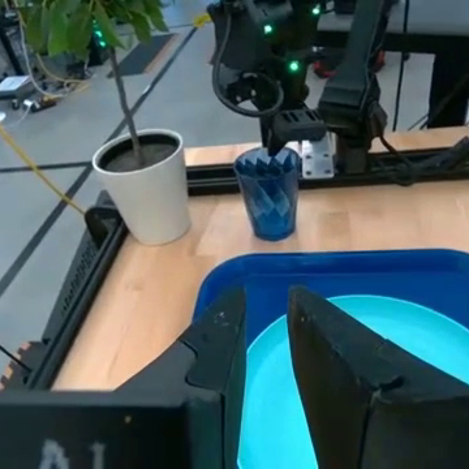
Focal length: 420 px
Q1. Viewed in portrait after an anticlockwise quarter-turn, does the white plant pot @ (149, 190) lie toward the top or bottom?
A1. bottom

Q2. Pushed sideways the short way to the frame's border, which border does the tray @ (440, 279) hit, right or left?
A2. right

